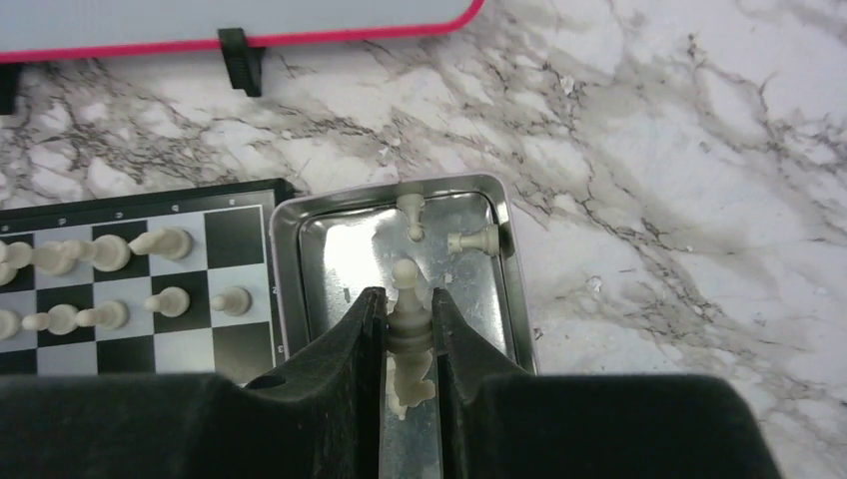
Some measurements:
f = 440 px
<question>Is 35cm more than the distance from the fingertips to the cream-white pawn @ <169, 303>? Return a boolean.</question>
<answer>True</answer>
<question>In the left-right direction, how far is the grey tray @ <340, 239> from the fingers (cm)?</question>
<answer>Left: 4.4cm.</answer>
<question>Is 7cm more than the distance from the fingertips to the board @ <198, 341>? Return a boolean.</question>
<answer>False</answer>
